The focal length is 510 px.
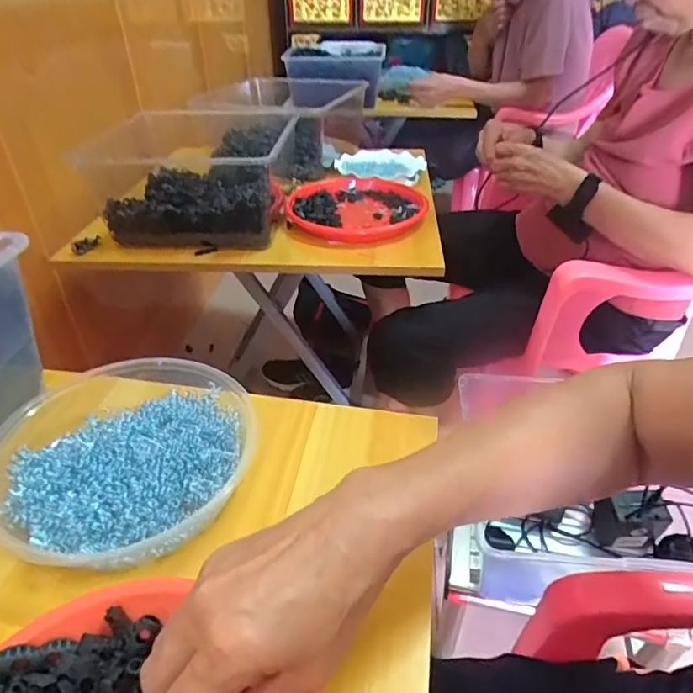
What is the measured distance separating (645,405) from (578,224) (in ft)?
1.775

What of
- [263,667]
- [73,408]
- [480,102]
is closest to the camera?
[263,667]

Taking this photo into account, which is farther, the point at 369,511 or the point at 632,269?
the point at 632,269

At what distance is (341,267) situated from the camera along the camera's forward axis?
2.497 feet

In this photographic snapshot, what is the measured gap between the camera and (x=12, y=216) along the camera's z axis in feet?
2.669

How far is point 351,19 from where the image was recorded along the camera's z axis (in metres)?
2.294

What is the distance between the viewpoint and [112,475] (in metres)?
0.367

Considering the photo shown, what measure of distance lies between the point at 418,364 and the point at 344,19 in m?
2.068

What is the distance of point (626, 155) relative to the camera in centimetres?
76.8

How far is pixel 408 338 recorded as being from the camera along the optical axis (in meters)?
0.778

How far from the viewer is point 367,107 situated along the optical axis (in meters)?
1.569

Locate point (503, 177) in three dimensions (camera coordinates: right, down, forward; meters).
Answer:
(0.242, -0.261, 0.790)

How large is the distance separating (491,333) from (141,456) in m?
0.565

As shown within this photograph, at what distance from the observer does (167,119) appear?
45.45 inches

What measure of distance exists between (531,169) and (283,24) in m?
1.990

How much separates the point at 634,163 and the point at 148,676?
85.1cm

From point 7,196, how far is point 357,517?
0.822 meters

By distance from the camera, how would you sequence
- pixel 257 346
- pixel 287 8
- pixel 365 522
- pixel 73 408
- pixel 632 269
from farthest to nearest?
pixel 287 8 → pixel 257 346 → pixel 632 269 → pixel 73 408 → pixel 365 522

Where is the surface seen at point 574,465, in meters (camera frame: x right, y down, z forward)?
(0.142, 0.074, 0.319)

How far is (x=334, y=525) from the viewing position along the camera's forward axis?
0.249 metres

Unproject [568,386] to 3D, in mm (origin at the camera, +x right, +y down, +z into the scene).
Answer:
(148, 27, 342)

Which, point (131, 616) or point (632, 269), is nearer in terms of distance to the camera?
point (131, 616)

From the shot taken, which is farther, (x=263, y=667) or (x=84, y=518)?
(x=84, y=518)
